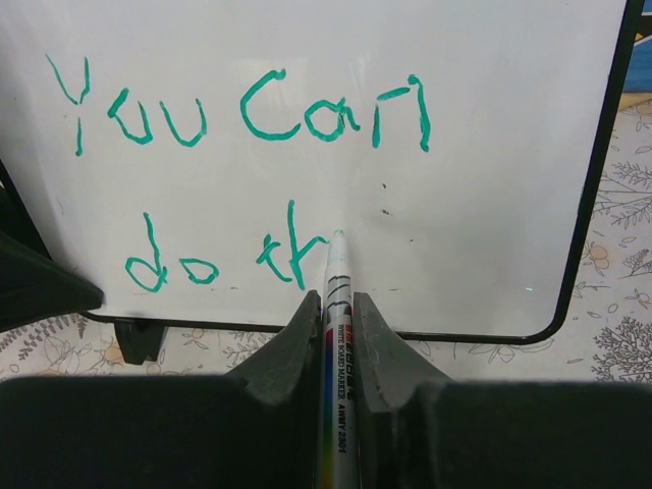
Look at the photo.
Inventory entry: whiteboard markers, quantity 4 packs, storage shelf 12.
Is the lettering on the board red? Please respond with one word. No
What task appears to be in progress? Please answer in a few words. Writing words with a marker
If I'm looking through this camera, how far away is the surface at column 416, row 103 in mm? 188mm
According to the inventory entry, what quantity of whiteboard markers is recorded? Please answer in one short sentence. The recorded quantity is 4 packs.
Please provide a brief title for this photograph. Robotic gripper at a whiteboard
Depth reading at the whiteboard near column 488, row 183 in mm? 200mm
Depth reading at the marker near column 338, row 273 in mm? 164mm
